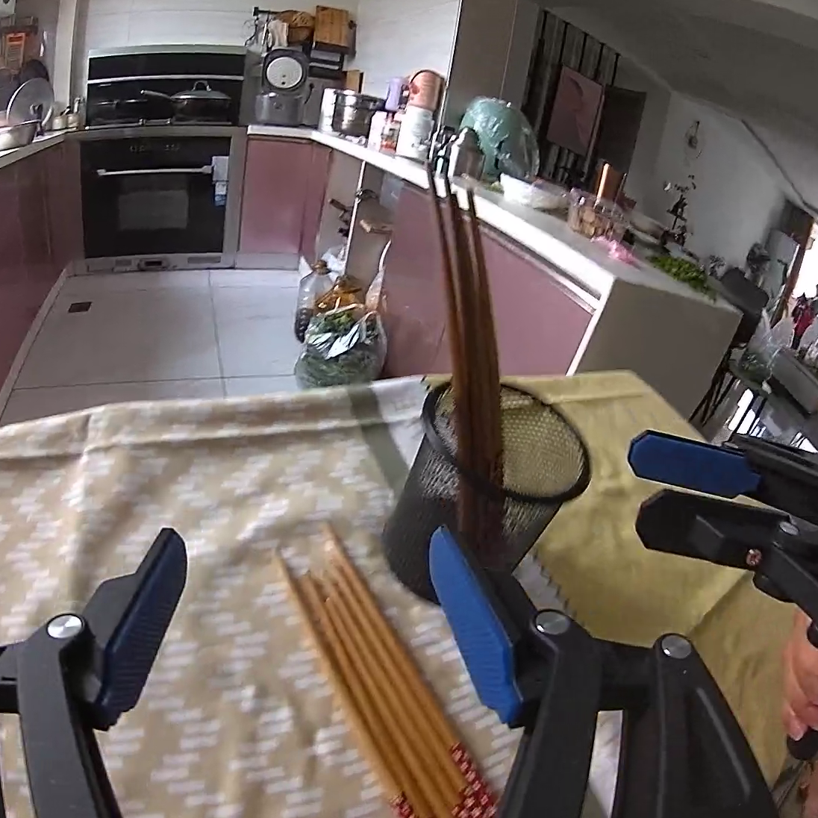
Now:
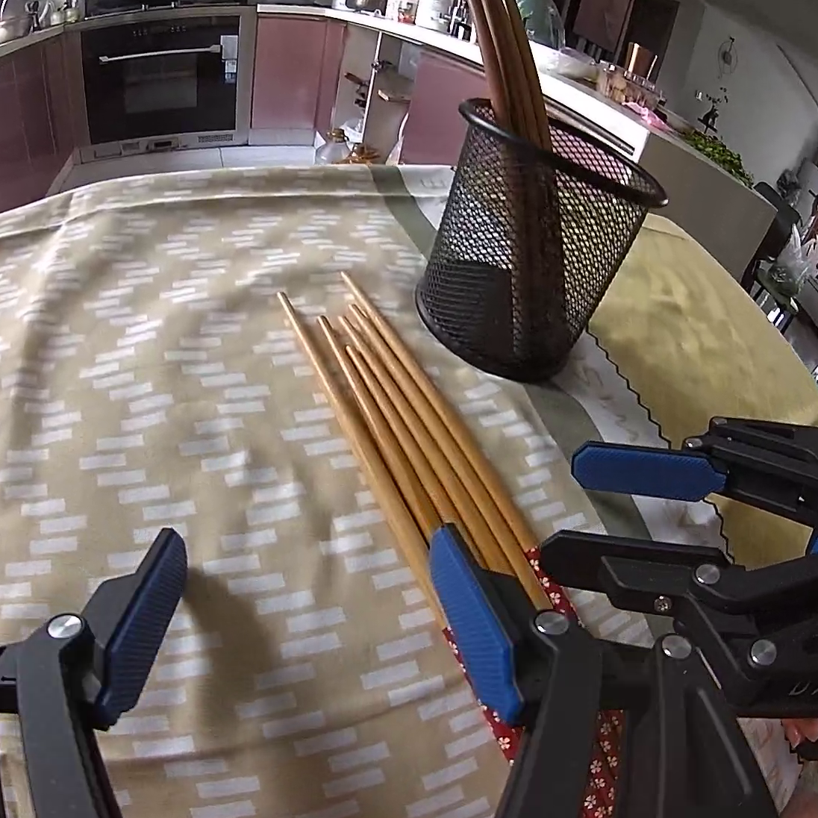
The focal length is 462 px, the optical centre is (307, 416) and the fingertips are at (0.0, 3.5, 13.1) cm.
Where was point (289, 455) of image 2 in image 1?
[285, 688]
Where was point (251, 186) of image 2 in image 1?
[246, 422]
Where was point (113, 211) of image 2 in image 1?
[129, 446]
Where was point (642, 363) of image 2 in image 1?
[576, 566]
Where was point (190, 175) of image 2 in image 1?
[193, 406]
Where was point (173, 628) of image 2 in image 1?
[213, 801]
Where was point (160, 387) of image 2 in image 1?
[186, 634]
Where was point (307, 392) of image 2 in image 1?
[297, 638]
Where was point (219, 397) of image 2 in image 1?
[232, 643]
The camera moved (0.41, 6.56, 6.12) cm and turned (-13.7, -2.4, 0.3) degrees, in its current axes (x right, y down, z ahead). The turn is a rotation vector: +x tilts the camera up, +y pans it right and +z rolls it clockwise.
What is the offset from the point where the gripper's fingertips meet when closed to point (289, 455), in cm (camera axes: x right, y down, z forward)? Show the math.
In image 1: (285, 688)
Lens distortion: too large to triangulate
Estimated depth ≈ 15.0 cm
Right of the camera = (x - centre x) · depth / focal length = (289 - 307) · 15.0 / 462 = -0.6 cm
Down from the camera = (y - centre y) · depth / focal length = (455 - 416) · 15.0 / 462 = 1.3 cm
Offset = (right, down, depth) - fingertips = (-0.6, 1.3, 15.0) - (0.0, 3.5, 13.1) = (-0.6, -2.2, 1.9) cm
Would the fingertips close on that exact spot? no
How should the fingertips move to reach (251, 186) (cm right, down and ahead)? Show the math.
In image 1: (246, 422)
Lens distortion: too large to triangulate
Estimated depth ≈ 24.8 cm
Right of the camera ≈ -3.3 cm
Down from the camera ≈ -13.6 cm
Offset = (right, down, depth) - fingertips = (-3.3, -13.6, 24.8) - (0.0, 3.5, 13.1) = (-3.3, -17.1, 11.7) cm
Would the fingertips close on that exact spot? no
